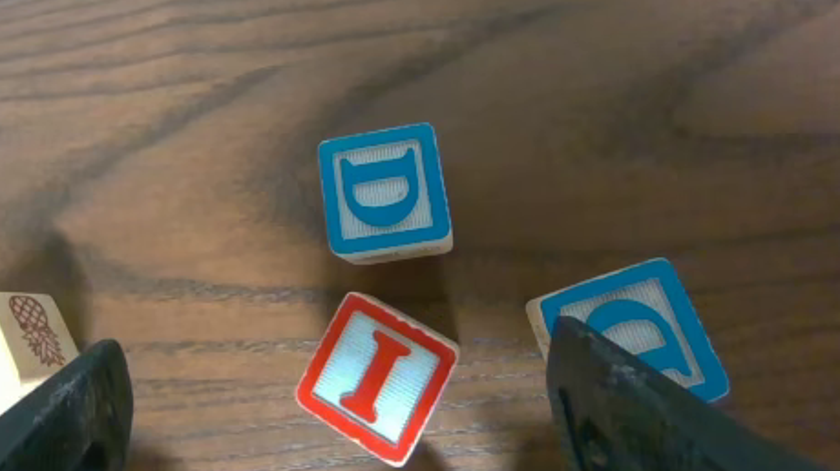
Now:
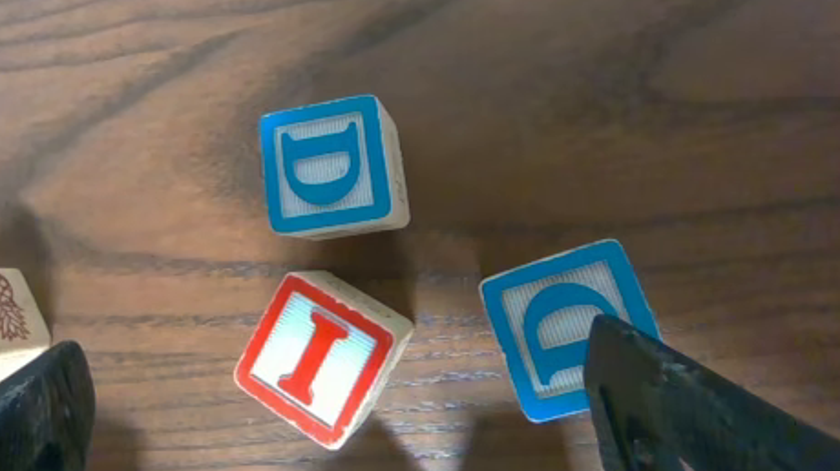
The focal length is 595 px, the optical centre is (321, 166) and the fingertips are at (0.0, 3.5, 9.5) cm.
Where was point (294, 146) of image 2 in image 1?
[354, 171]
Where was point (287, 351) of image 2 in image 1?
[349, 370]
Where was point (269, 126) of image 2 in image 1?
[328, 152]
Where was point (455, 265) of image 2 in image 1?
[498, 289]
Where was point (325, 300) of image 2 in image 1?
[387, 318]
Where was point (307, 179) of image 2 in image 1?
[367, 202]
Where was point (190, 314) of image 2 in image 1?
[232, 340]
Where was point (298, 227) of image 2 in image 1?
[356, 248]
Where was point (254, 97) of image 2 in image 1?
[297, 128]
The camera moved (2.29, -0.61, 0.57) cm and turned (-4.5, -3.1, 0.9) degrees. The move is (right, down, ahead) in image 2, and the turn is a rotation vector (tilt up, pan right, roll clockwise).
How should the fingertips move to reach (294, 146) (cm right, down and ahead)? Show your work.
Match in image 1: (354, 171)
Lens distortion: small
With the camera's turn undone = (354, 171) rotated by (4.5, 3.1, -0.9) degrees = (386, 123)
Shift in x = 386 - 294 = 92 px
Pixels from centre = 386 - 321 = 65 px
Depth = (focal length * move right - pixels from centre * move ahead) / shift = (595 * 2.29 - 65 * 0.57) / 92 = (1362.55 - 37.05) / 92 = 1325.5 / 92 = 14.4 cm
Right of the camera = (x - centre x) * depth / focal length = (294 - 321) * 14.4 / 595 = -0.7 cm
Down from the camera = (y - centre y) * depth / focal length = (146 - 166) * 14.4 / 595 = -0.5 cm
Offset = (right, down, depth) - fingertips = (-0.7, -0.5, 14.4) - (0.0, 3.5, 9.5) = (-0.7, -4.0, 4.9) cm
Would the fingertips close on that exact spot? no
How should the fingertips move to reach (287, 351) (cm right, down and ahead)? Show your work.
Match in image 1: (349, 370)
Lens distortion: small
With the camera's turn undone = (349, 370) rotated by (4.5, 3.1, -0.9) degrees = (383, 319)
Shift in x = 383 - 287 = 96 px
Pixels from centre = 383 - 321 = 62 px
Depth = (focal length * move right - pixels from centre * move ahead) / shift = (595 * 2.29 - 62 * 0.57) / 96 = (1362.55 - 35.34) / 96 = 1327.21 / 96 = 13.8 cm
Right of the camera = (x - centre x) * depth / focal length = (287 - 321) * 13.8 / 595 = -0.8 cm
Down from the camera = (y - centre y) * depth / focal length = (351 - 166) * 13.8 / 595 = 4.3 cm
Offset = (right, down, depth) - fingertips = (-0.8, 4.3, 13.8) - (0.0, 3.5, 9.5) = (-0.8, 0.8, 4.3) cm
Would the fingertips close on that exact spot? no
